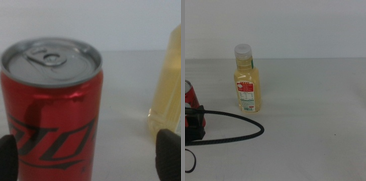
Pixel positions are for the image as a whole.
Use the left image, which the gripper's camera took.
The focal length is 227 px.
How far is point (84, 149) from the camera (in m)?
0.142
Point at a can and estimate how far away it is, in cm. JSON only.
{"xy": [51, 110], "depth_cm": 11.5}
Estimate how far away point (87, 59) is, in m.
0.168
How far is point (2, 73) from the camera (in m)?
0.126
